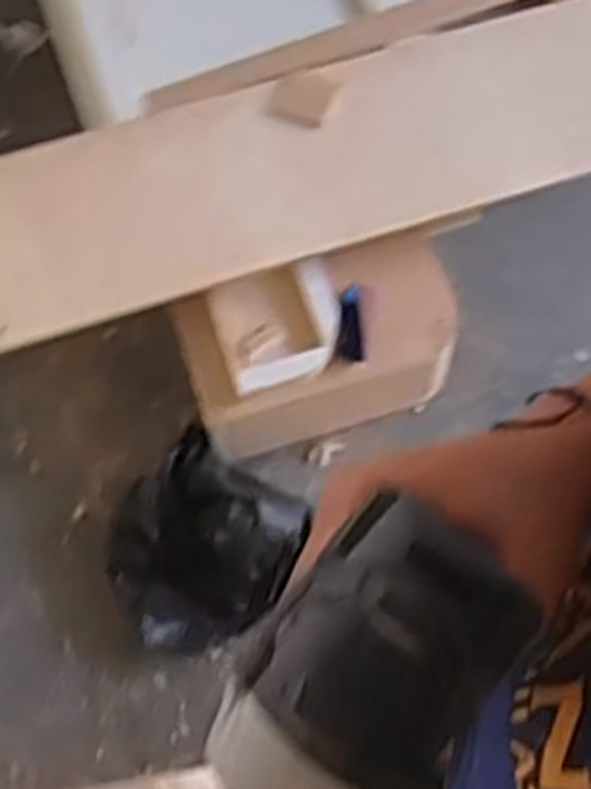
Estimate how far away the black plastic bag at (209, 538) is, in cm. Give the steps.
Opposite edges: (264, 481), (144, 645)
Real size ≈ 25.9 cm
Apparent size = √((264 - 144)² + (645 - 481)²) = 203 px
Focal length ≈ 1090 px
Distance = focal length × real size / apparent size = 1090 × 25.9 / 203 = 139.1 cm
